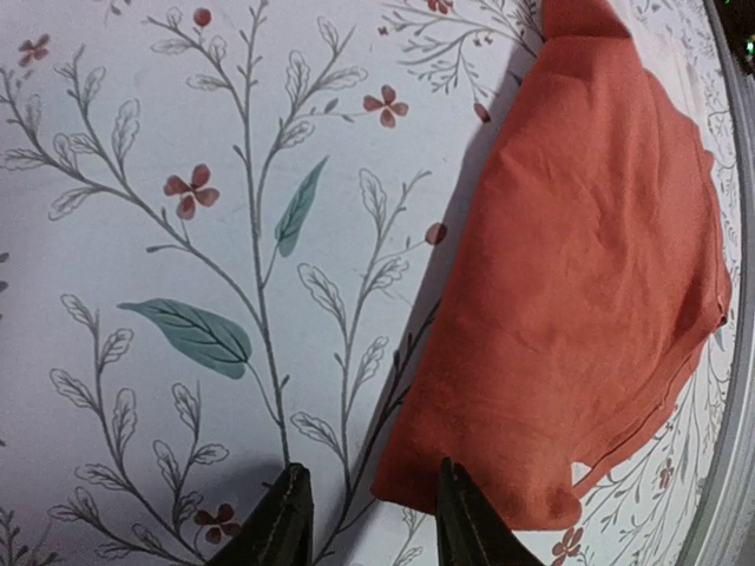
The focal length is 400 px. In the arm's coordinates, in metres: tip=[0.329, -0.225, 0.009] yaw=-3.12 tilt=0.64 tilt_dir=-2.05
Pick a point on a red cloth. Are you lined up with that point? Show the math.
Red cloth: pixel (588, 291)
Spot straight below the gripper: (369, 474)
Gap right in the picture ≈ 0.083 m
Gap up in the picture ≈ 0.050 m
Picture right, in the arm's axes = (cos(yaw), sin(yaw)) = (cos(-3.12), sin(-3.12)) = (-1.000, -0.022)
Picture up, in the arm's axes = (-sin(yaw), cos(yaw)) = (0.022, -1.000)
Move = gap right × picture right + gap up × picture up = 0.083 × (-1.000, -0.022) + 0.050 × (0.022, -1.000) = (-0.082, -0.052) m
New position = tip + move = (0.329, -0.225) + (-0.082, -0.052) = (0.247, -0.277) m
Distance to move = √((-0.082)² + (-0.052)²) = 0.097 m
Lined up (within 0.02 m)? 0.097 ≥ 0.02, so no
